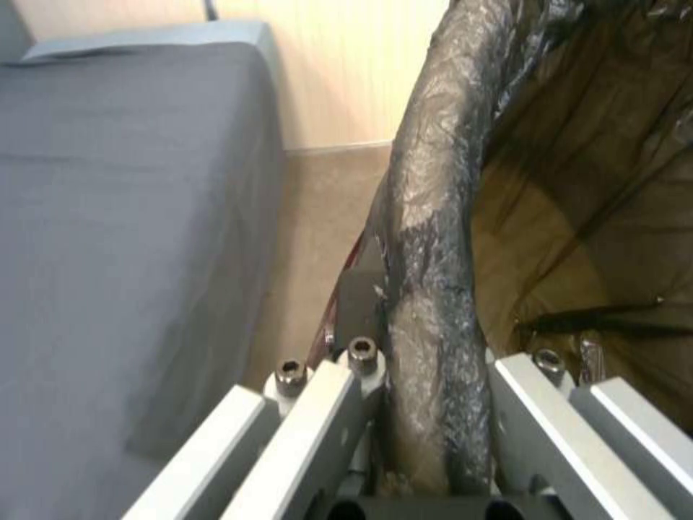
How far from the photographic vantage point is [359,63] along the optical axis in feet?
2.836

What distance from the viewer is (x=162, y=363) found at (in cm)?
33.0

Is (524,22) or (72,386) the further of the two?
(72,386)

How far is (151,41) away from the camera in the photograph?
738 mm

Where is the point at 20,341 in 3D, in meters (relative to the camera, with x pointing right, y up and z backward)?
(-0.308, -0.056, -0.330)

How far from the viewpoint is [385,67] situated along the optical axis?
2.846 feet

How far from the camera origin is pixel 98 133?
543 millimetres

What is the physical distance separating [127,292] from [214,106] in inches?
11.50

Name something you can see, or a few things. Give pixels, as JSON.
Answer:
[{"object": "bin", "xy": [432, 289]}]

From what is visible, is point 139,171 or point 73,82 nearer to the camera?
point 139,171

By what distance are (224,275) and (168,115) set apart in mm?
248

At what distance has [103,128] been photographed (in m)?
0.550

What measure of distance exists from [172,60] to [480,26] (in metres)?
0.714

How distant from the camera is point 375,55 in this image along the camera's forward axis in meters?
0.854

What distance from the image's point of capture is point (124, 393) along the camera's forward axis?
0.300m

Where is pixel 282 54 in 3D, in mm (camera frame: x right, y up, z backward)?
(-157, 379, -855)

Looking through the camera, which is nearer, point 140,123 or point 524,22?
point 524,22

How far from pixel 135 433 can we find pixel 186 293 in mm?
116
